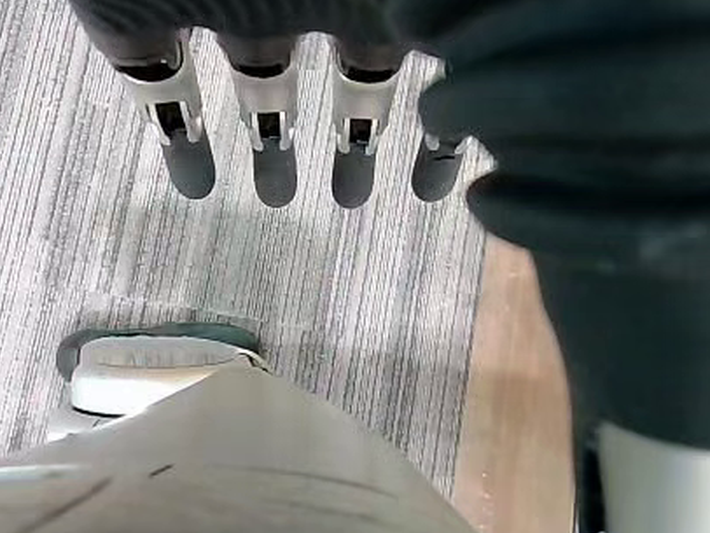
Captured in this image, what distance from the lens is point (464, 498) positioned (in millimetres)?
538

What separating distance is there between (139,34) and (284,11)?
3.2cm

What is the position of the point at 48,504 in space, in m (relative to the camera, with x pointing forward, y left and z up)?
(0.090, 0.055, -0.042)

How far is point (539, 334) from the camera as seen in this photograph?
521 mm

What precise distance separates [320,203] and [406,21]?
0.471 m

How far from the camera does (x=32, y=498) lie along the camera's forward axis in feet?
0.298

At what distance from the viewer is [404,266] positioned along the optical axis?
55.0 centimetres

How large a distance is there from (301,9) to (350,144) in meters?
0.078

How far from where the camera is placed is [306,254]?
0.528 metres

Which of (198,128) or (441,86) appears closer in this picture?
(441,86)

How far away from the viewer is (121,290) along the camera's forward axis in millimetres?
490

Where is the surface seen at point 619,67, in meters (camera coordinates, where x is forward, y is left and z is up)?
(0.050, -0.024, 0.018)

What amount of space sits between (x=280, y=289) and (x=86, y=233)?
19.1 cm

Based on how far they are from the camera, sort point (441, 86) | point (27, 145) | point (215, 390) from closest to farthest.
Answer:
point (441, 86) < point (215, 390) < point (27, 145)

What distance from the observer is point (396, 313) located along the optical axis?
543mm

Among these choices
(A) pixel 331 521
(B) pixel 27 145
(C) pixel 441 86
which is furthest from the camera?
(B) pixel 27 145

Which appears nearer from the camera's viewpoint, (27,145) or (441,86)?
(441,86)

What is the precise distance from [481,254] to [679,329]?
0.531 metres

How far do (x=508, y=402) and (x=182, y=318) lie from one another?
0.333 meters

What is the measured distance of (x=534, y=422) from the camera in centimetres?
49.7

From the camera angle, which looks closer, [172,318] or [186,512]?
[186,512]

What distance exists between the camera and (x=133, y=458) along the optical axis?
92mm

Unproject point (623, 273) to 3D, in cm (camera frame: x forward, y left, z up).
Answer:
(5.6, -2.8, -0.1)
